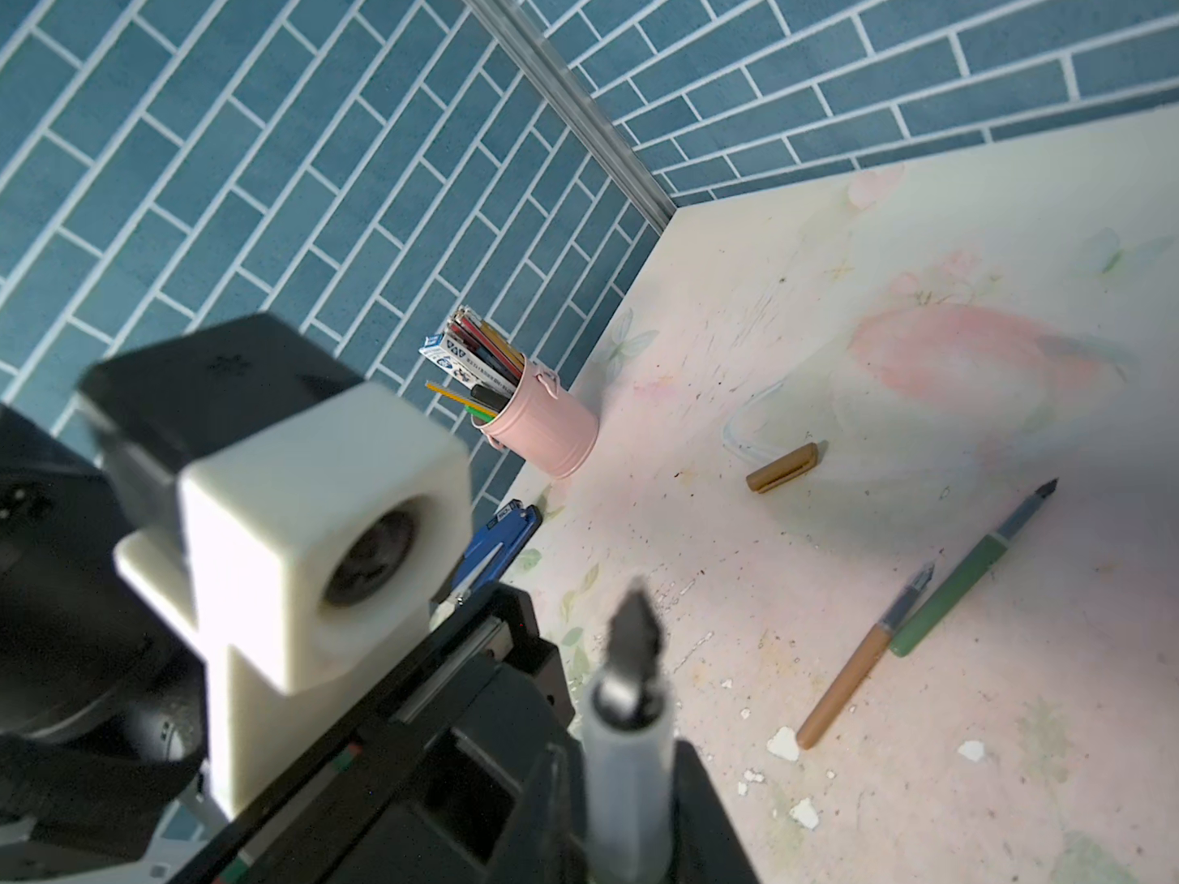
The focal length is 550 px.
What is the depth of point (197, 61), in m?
0.524
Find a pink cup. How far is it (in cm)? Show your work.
Pixel: (544, 426)
Edges: (511, 398), (586, 457)
Size in pixels = sqrt((586 - 511)^2 + (457 - 398)^2) = 95 px
Actual size ≈ 11.0 cm
Distance = focal length * actual size / size in pixels = 550 * 11.0 / 95 = 63.7 cm
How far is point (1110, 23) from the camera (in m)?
0.347
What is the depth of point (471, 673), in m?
0.116
